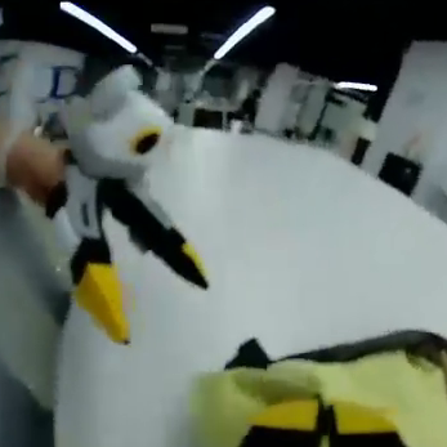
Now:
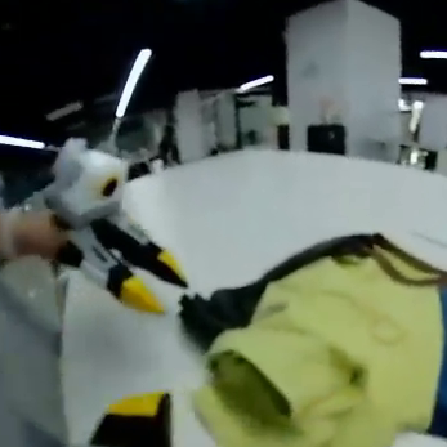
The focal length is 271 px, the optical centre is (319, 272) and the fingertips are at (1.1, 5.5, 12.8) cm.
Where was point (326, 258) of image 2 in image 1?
[401, 351]
